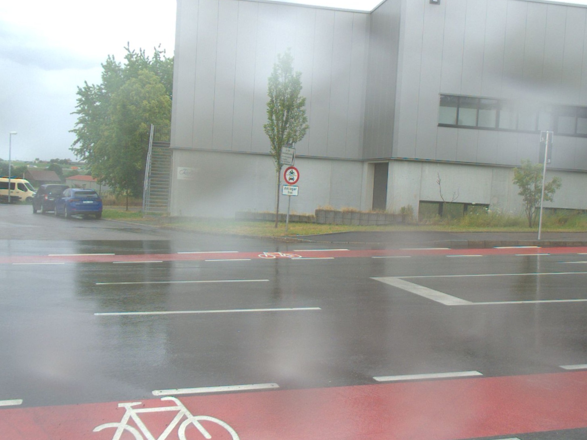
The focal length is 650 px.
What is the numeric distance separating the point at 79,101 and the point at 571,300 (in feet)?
251

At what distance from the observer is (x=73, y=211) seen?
3231 cm

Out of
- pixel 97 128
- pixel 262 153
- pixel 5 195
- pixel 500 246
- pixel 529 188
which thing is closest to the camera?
pixel 500 246

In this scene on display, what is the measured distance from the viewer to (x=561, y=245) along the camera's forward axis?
19553 mm

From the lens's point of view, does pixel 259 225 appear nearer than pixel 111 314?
No

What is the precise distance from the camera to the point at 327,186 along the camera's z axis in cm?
3448

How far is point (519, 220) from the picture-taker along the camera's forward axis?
26085mm

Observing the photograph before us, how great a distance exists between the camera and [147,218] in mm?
33618

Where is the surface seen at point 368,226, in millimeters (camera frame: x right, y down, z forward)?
(2920, 229, 25342)

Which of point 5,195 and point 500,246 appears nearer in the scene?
point 500,246

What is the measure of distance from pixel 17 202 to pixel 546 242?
5184 cm

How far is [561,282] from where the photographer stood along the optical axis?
12.1m

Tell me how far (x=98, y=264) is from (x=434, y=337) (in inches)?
338

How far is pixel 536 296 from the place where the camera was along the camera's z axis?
34.5ft

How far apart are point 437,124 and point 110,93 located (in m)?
48.0

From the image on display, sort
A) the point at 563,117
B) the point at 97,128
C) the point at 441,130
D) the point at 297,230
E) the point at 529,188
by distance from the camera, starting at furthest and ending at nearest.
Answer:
the point at 97,128 > the point at 563,117 > the point at 441,130 > the point at 529,188 > the point at 297,230

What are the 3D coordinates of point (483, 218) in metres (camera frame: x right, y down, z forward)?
(7.55, -0.05, 25.89)

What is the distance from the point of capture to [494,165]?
30631 mm

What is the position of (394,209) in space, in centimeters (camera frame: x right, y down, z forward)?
(463, -45, 2993)

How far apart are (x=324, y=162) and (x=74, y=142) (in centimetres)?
4929

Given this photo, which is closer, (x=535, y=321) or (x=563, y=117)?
(x=535, y=321)

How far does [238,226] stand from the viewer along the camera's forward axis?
995 inches

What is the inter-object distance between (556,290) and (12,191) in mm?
61996
